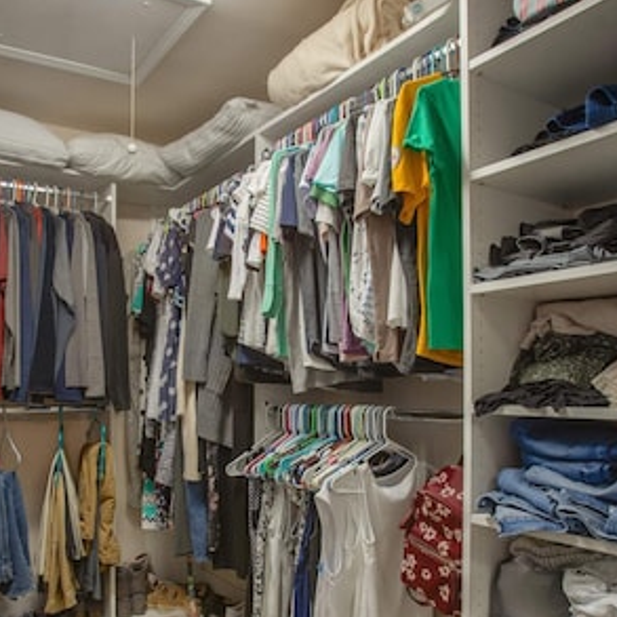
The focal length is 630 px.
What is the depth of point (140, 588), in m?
3.121
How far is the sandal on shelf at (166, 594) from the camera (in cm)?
326.6
